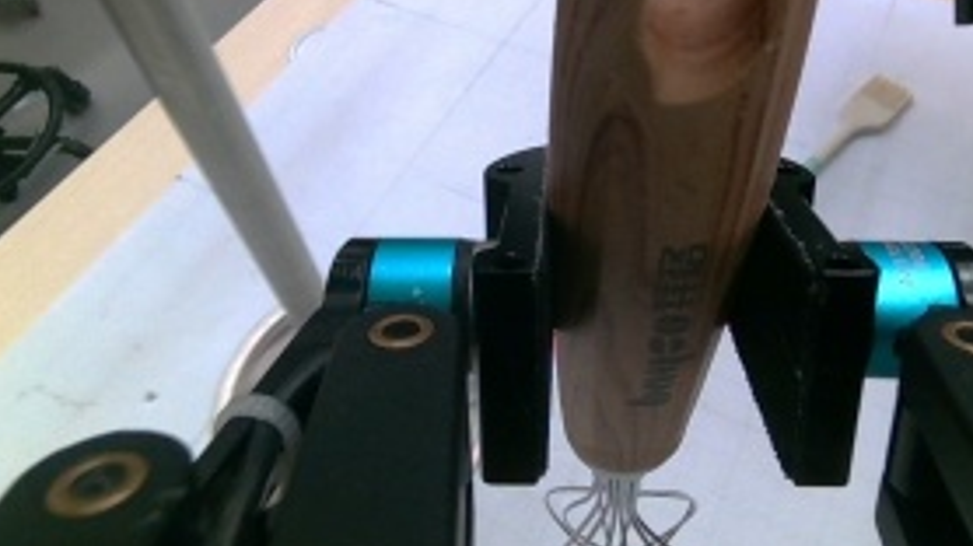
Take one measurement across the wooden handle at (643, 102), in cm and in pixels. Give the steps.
Real span ≈ 2.5 cm
Edge pixels: (554, 91), (787, 120)
Span in pixels = √((787 − 554)² + (120 − 91)²) = 235 px
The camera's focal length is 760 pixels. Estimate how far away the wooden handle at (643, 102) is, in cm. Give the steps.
Depth = focal length × real span ÷ span in pixels = 760 × 2.5 ÷ 235 = 8.1 cm
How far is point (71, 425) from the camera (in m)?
0.39
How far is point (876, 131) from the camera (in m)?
0.51
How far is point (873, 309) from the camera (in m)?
0.08
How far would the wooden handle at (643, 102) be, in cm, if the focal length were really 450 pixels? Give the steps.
Depth = focal length × real span ÷ span in pixels = 450 × 2.5 ÷ 235 = 4.8 cm
